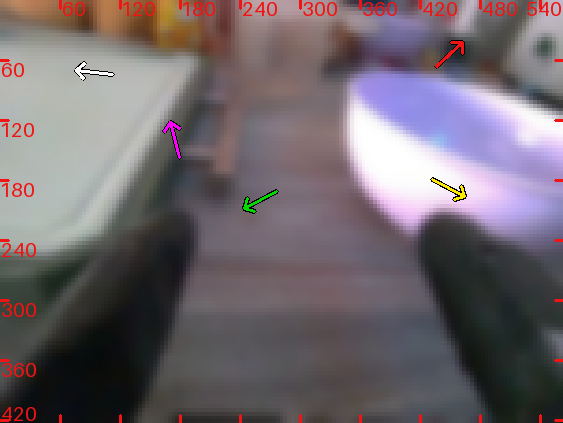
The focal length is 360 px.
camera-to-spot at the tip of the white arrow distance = 238mm
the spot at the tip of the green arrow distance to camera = 178mm
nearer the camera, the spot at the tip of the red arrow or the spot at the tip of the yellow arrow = The spot at the tip of the yellow arrow
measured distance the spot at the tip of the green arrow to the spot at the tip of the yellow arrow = 98mm
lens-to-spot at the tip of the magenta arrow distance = 198mm
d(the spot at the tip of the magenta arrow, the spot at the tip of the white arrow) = 97mm
